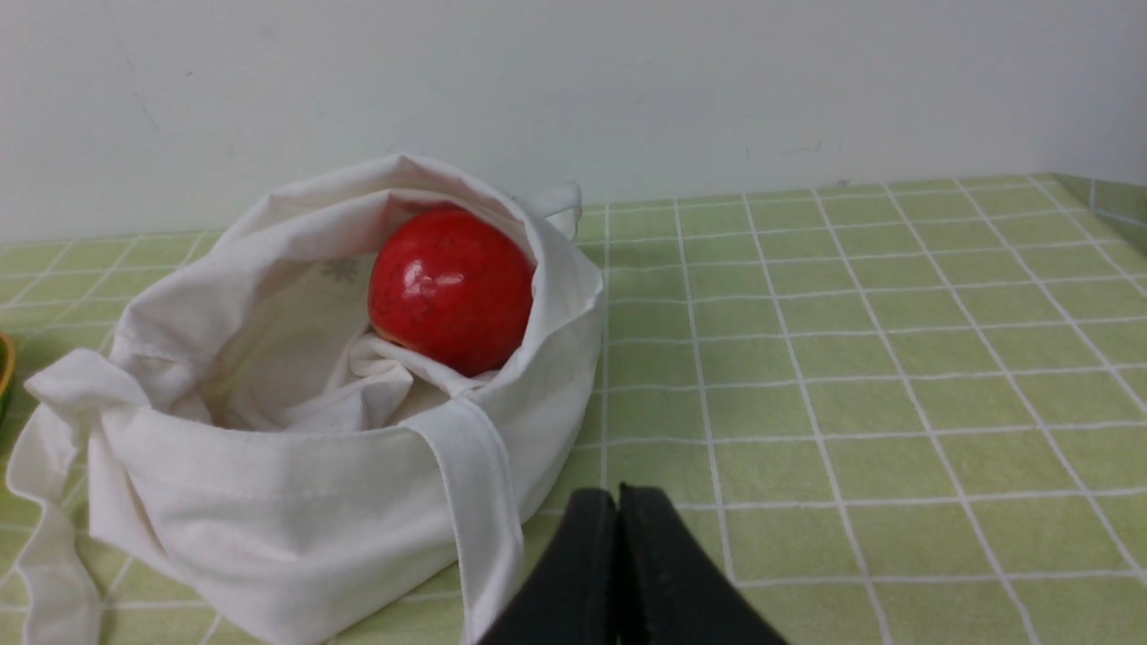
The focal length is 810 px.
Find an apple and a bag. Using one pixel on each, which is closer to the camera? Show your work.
Apple: pixel (452, 294), depth: about 37.5 cm
Bag: pixel (312, 467), depth: about 26.6 cm
Depths: 26.6 < 37.5
Closer to the camera: bag
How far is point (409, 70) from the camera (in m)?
0.562
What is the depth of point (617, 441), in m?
0.384
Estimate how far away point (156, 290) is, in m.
0.359
